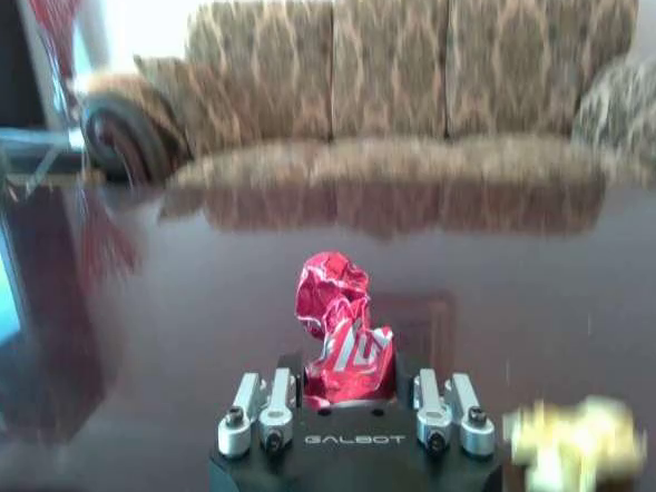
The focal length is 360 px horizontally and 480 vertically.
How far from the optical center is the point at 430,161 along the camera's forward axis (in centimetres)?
118.4

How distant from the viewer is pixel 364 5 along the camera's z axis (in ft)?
5.505

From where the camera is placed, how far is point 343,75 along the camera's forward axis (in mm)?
1715

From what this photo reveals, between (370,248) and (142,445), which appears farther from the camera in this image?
(370,248)

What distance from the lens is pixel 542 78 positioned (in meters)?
1.570

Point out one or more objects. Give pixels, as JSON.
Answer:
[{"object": "yellow scrap", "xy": [575, 449]}, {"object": "red wrapper", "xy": [340, 328]}]

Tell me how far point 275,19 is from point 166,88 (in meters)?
0.605

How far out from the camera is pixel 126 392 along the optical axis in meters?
0.283

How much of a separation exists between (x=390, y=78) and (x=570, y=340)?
1511 mm

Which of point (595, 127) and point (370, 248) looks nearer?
point (370, 248)

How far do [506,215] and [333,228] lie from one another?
0.974 ft

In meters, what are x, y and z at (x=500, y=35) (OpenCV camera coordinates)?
(0.754, -0.691, 1.583)

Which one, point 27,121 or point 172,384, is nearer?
point 172,384

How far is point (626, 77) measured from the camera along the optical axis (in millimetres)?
1367

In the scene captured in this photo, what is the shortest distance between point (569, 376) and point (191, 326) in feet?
1.097

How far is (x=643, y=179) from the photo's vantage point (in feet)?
3.495

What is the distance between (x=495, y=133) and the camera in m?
1.624

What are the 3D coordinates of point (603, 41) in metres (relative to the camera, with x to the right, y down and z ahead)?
(1.162, -0.647, 1.533)
